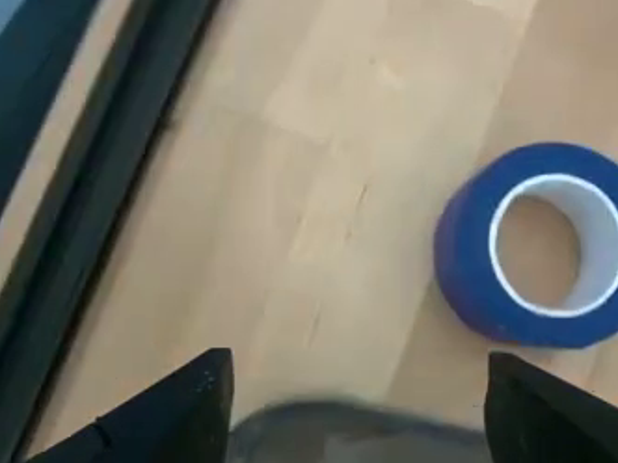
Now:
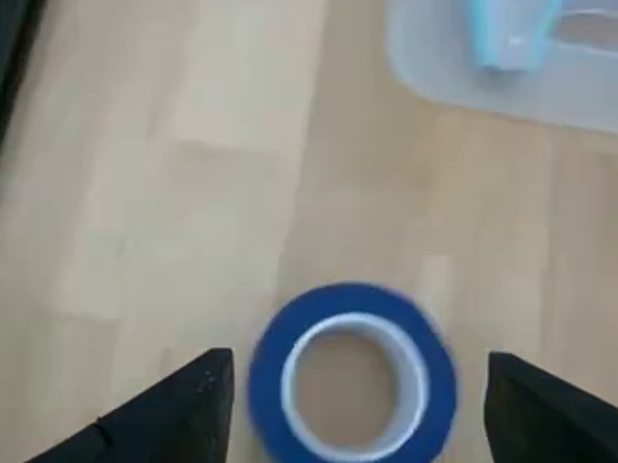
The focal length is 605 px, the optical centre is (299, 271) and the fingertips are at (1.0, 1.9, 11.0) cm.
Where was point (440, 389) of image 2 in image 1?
out of view
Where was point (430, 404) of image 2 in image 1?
out of view
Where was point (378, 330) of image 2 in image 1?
[587, 192]
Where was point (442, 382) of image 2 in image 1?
out of view
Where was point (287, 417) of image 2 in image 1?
[494, 266]
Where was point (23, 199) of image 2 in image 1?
[255, 4]
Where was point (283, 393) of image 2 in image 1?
[491, 241]
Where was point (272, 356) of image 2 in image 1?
[482, 203]
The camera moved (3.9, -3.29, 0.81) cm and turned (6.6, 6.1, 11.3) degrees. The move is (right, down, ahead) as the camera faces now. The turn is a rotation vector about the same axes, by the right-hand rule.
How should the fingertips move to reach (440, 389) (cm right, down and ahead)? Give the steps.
Match in image 1: out of view, so can't triangulate
Estimated depth ~ 17.2 cm
Right of the camera = (x - centre x) * depth / focal length = (440 - 299) * 17.2 / 605 = 4.0 cm
Down from the camera = (y - centre y) * depth / focal length = (389 - 271) * 17.2 / 605 = 3.4 cm
From the fingertips = (right, down, depth) - fingertips = (4.0, 3.4, 17.2) - (1.0, 1.9, 11.0) = (3.0, 1.5, 6.2) cm
Between the fingers? no
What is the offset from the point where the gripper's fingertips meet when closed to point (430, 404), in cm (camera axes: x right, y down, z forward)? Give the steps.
Match in image 1: out of view, so can't triangulate
Estimated depth ~ 17.1 cm
Right of the camera = (x - centre x) * depth / focal length = (430 - 299) * 17.1 / 605 = 3.7 cm
Down from the camera = (y - centre y) * depth / focal length = (404 - 271) * 17.1 / 605 = 3.8 cm
From the fingertips = (right, down, depth) - fingertips = (3.7, 3.8, 17.1) - (1.0, 1.9, 11.0) = (2.7, 1.9, 6.1) cm
Between the fingers? no
